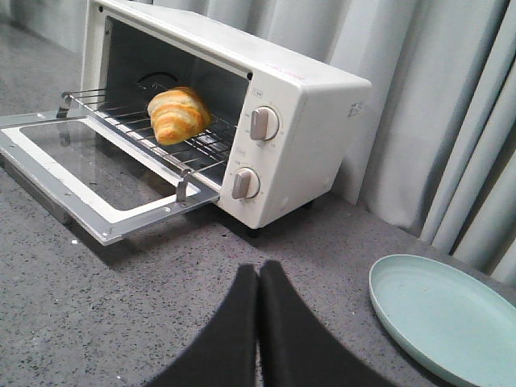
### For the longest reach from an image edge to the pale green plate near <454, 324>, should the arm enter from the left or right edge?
left

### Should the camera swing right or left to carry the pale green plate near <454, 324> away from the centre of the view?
left

